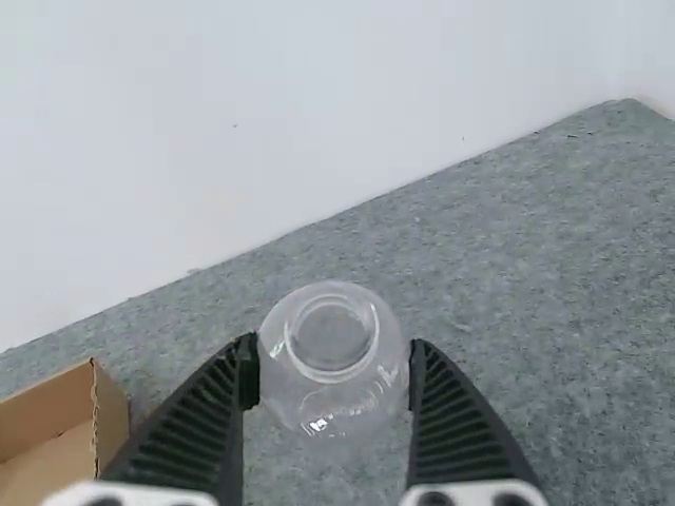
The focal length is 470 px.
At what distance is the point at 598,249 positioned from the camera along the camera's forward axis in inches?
15.64

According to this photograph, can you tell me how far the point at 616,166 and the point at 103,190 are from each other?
1.651 ft

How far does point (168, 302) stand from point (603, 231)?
418 mm

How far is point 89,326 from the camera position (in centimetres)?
49.0

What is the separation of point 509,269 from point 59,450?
1.269ft

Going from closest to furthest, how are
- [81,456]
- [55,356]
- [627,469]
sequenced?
[627,469] < [81,456] < [55,356]

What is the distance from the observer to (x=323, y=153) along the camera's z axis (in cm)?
50.3

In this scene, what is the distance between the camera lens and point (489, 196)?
496mm

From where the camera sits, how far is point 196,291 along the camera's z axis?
49.2 cm

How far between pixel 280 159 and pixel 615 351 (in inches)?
13.48

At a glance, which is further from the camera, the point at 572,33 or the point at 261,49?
the point at 572,33

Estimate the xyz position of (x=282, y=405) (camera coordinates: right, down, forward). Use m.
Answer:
(-0.017, 0.039, 0.122)

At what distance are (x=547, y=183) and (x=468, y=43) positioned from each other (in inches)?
6.59

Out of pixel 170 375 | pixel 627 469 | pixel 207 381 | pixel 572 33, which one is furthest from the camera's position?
pixel 572 33

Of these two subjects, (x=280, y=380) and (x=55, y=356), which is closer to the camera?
(x=280, y=380)

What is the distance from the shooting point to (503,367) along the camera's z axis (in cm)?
32.9

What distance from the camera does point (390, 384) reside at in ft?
0.400

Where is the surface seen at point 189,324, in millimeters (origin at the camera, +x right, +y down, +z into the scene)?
(-150, 67, 453)

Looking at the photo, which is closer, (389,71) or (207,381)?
(207,381)

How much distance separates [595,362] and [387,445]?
0.484ft

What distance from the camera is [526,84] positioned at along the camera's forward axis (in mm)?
547

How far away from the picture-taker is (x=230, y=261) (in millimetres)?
521

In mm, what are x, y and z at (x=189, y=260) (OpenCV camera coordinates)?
(-170, 8, 513)
